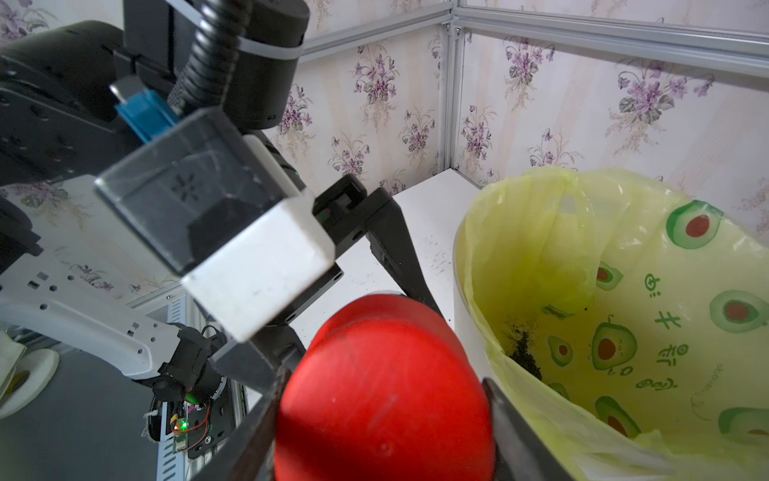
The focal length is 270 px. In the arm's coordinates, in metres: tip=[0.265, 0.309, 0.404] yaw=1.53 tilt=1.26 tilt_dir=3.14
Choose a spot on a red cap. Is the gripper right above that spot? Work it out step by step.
Red cap: at (385, 413)
Going straight down, the gripper lands at: (389, 393)
Gap right in the image: about 0.003 m
Gap up in the image: about -0.013 m
Image right, in the arm's axes = (cos(yaw), sin(yaw)) = (cos(1.53), sin(1.53)) = (0.041, 0.999)
Image up, in the arm's axes = (-sin(yaw), cos(yaw)) = (-0.999, 0.041)
Move = gap right * image right + gap up * image up = 0.003 * (0.041, 0.999) + (-0.013) * (-0.999, 0.041) = (0.013, 0.002) m
Target = tip + move = (0.265, 0.309) + (0.013, 0.002) = (0.278, 0.311) m
Length of the move = sqrt(0.013^2 + 0.002^2) = 0.013 m
Lined up (within 0.02 m)? 0.013 < 0.02, so yes
